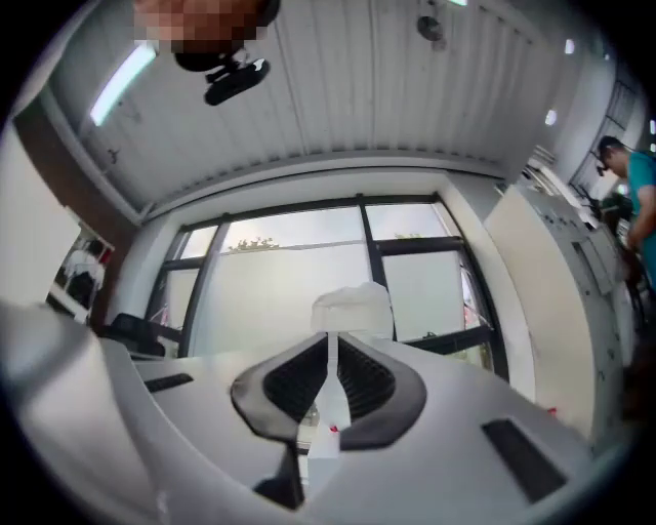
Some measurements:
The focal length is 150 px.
The front-to-back separation from the spot at column 331, row 303 back to the spot at column 309, row 202 is 123 cm.
Relative to the camera, the spot at column 283, row 136 sits at a depth of 129 cm.
The spot at column 240, row 233 lies at roughly 166 cm from the camera.
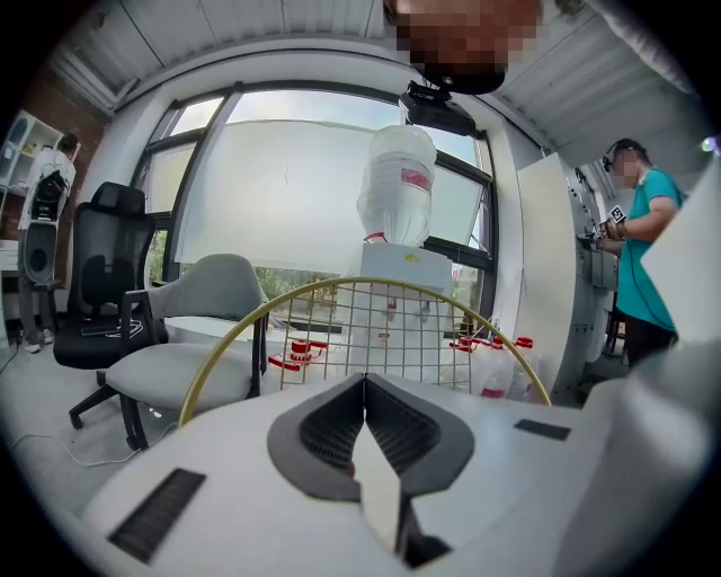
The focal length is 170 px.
The front-to-back separation from the spot at column 281, row 329 back to the spot at column 462, row 178 is 39 cm.
Relative to the camera, the spot at column 310, row 180 sits at a depth of 105 cm.
The spot at column 207, row 300 lies at roughly 56 cm from the camera.
